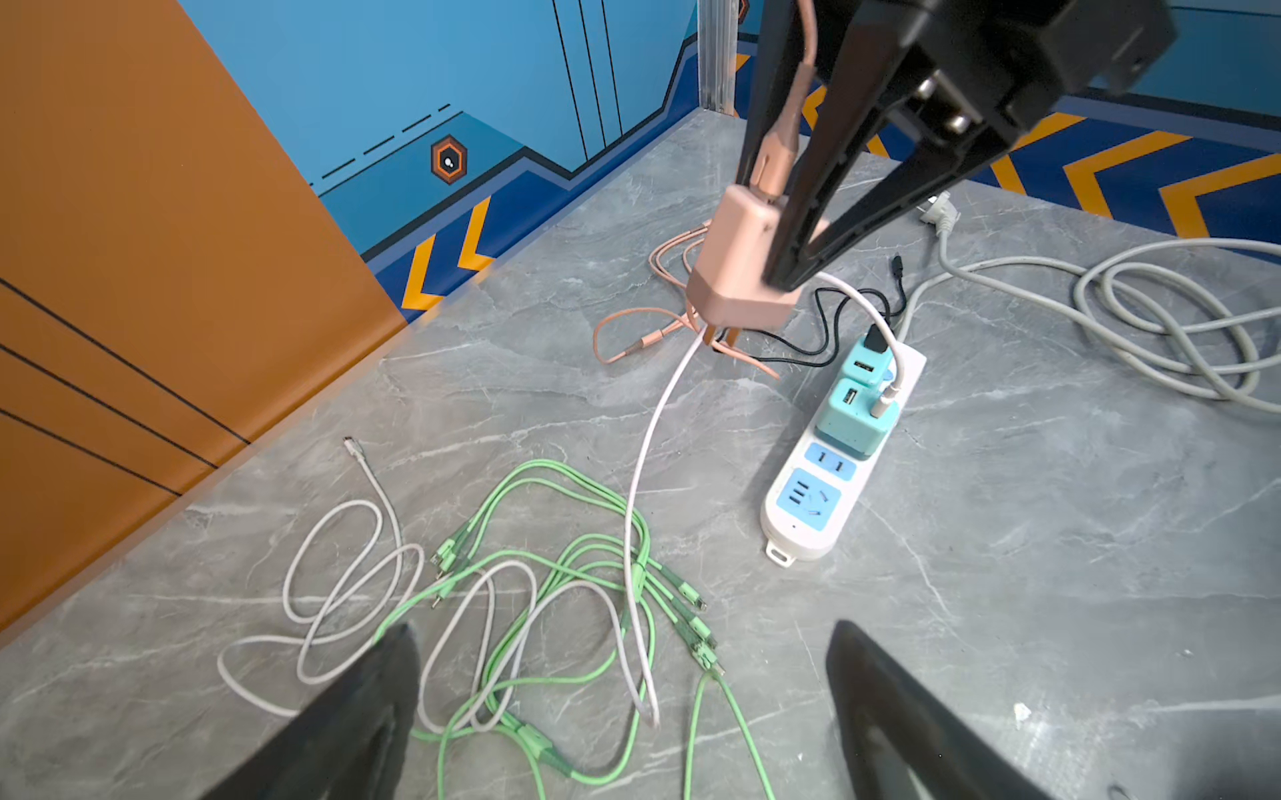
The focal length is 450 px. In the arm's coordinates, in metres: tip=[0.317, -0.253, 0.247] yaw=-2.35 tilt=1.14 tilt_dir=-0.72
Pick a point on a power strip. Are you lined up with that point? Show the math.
Power strip: pixel (809, 507)
Spot straight below the gripper: (679, 724)
Offset right in the image ≈ 0.100 m
Offset up in the image ≈ 0.113 m
Image right, in the arm's axes = (cos(yaw), sin(yaw)) = (cos(-2.35), sin(-2.35)) = (-0.703, -0.711)
Image up, in the arm's axes = (-sin(yaw), cos(yaw)) = (0.711, -0.703)
Move = offset right * image right + offset up * image up = 0.100 * (-0.703, -0.711) + 0.113 * (0.711, -0.703) = (0.010, -0.151) m
Goal = tip + move = (0.317, -0.253) + (0.010, -0.151) = (0.327, -0.404) m
Length of the move = sqrt(0.010^2 + (-0.151)^2) = 0.151 m
Lined up (within 0.02 m)? 0.151 >= 0.02, so no
